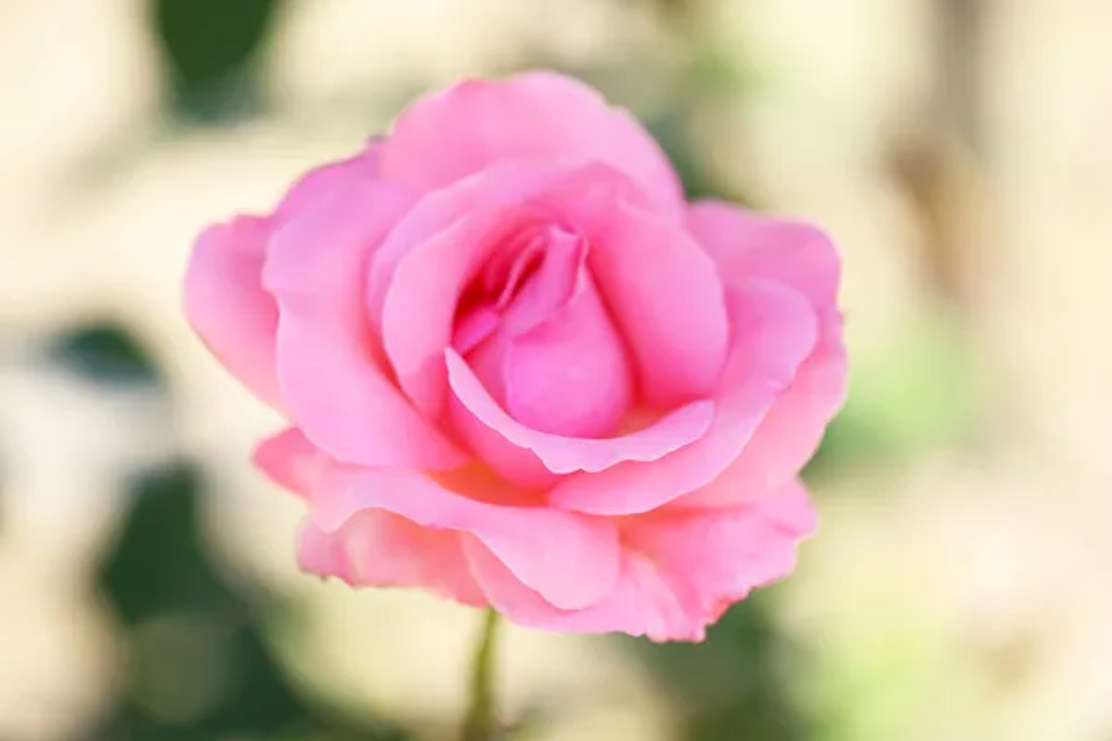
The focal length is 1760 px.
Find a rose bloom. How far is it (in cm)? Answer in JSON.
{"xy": [530, 362], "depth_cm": 24.1}
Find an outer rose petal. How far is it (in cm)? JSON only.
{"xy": [434, 506], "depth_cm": 22.8}
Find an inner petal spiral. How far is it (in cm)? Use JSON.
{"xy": [545, 336], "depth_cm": 24.4}
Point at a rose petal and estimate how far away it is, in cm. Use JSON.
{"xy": [669, 569], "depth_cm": 24.1}
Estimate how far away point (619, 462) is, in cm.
23.2
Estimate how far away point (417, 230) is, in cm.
24.1
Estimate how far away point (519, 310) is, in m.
0.24
